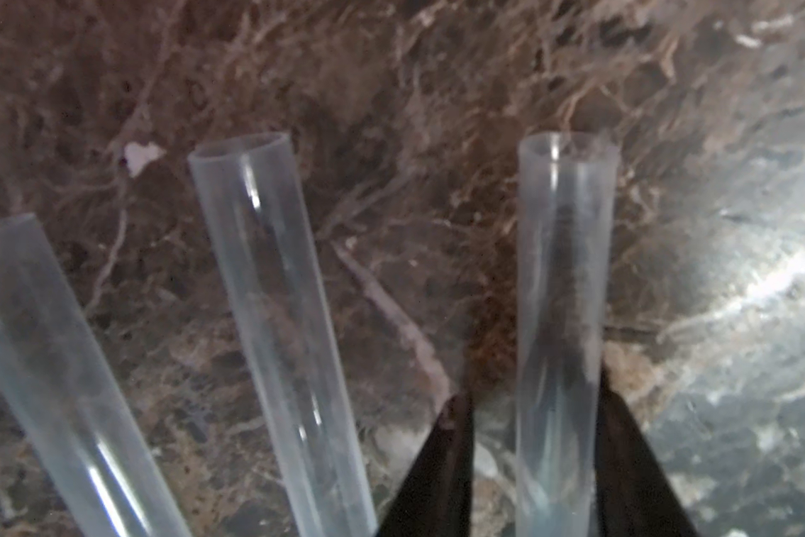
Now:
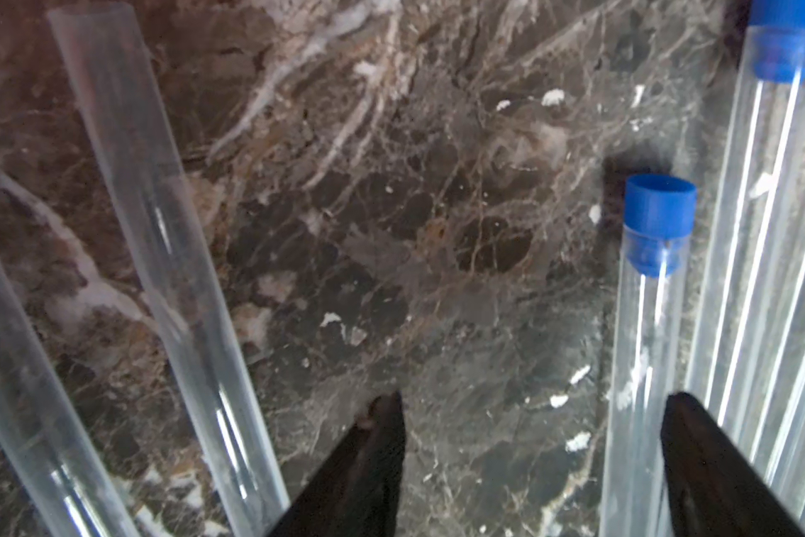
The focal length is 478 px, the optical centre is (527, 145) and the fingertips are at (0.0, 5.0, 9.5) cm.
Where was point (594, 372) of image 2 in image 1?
out of view
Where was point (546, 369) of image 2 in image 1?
out of view
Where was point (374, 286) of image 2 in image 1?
out of view
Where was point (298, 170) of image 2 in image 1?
[777, 379]
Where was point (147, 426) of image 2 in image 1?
out of view
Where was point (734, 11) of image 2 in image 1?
out of view
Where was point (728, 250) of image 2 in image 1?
out of view
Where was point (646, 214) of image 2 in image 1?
out of view
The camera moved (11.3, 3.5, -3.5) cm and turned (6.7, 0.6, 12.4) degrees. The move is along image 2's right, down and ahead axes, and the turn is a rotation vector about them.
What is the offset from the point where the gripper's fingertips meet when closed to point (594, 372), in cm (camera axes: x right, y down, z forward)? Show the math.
Match in image 1: out of view, so can't triangulate
Estimated depth ≈ 12.7 cm
Right of the camera ≈ 1.8 cm
Down from the camera ≈ 5.7 cm
Offset = (right, down, depth) - fingertips = (1.8, 5.7, 12.7) - (0.0, 5.0, 9.5) = (1.8, 0.7, 3.2) cm
Between the fingers? no
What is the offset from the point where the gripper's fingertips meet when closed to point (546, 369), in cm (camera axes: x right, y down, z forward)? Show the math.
Match in image 1: out of view, so can't triangulate
Estimated depth ≈ 12.7 cm
Right of the camera ≈ 0.5 cm
Down from the camera ≈ 5.6 cm
Offset = (right, down, depth) - fingertips = (0.5, 5.6, 12.7) - (0.0, 5.0, 9.5) = (0.5, 0.6, 3.2) cm
Between the fingers? no
